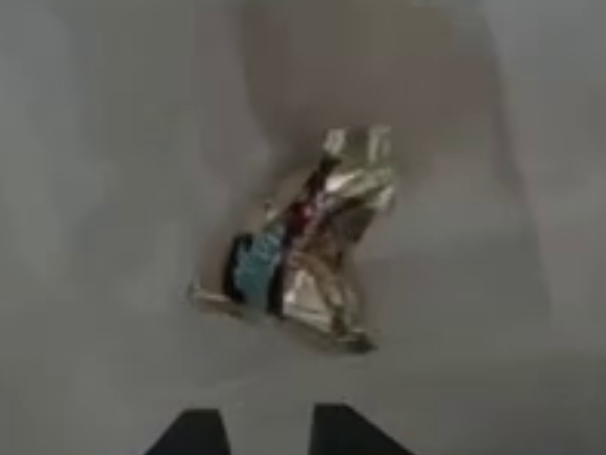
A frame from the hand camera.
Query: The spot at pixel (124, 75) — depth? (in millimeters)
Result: Close to 196 millimeters.
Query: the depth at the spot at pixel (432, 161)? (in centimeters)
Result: About 20.0 centimeters.
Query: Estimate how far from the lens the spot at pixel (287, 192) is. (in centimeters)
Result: I'd estimate 19.8 centimeters.
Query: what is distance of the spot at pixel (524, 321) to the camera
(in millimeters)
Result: I'd say 209 millimeters.
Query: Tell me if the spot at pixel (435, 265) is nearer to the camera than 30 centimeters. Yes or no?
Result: Yes
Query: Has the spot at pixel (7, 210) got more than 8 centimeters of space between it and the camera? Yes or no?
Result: Yes
